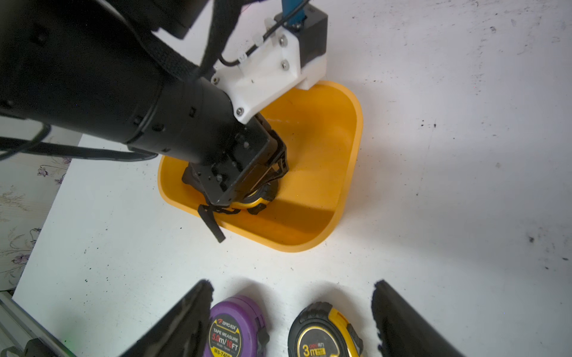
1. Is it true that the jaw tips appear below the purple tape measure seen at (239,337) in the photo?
no
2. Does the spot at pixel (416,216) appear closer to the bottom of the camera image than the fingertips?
no
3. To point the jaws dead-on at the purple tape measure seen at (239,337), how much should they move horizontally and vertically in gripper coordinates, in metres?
left 0.049, then down 0.135
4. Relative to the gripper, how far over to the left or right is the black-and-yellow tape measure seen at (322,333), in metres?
right 0.029
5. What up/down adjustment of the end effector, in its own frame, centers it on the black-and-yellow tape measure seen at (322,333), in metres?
down 0.102
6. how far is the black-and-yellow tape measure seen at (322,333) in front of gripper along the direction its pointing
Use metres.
0.036
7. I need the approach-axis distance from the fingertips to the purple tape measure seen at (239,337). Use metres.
0.049
